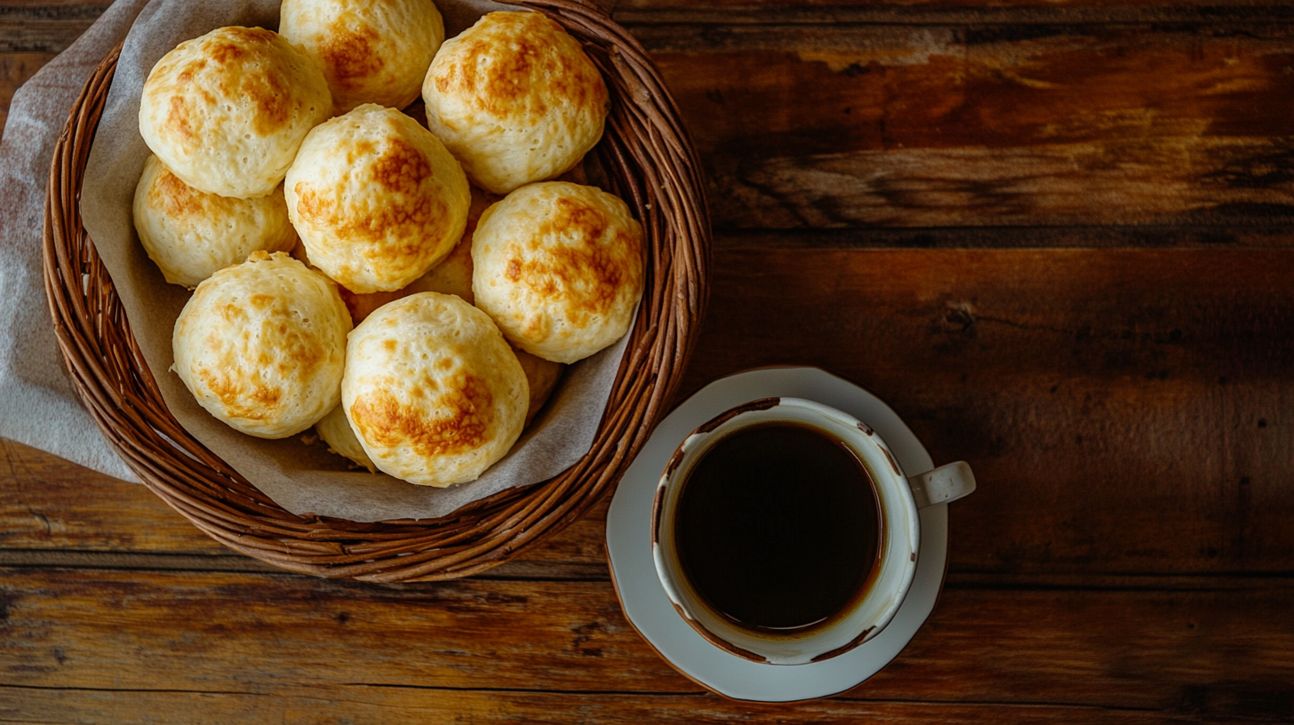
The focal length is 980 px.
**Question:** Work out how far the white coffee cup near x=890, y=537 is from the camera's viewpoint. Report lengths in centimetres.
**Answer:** Approximately 40.2 cm.

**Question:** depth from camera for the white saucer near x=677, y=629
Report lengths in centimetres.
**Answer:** Approximately 42.3 cm.

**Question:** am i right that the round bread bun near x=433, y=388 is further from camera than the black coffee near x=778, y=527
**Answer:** Nope.

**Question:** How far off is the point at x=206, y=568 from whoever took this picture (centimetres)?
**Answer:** Approximately 45.5 cm.

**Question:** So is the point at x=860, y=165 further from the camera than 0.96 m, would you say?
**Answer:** Nope.

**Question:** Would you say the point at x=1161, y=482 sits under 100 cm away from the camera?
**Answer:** Yep.

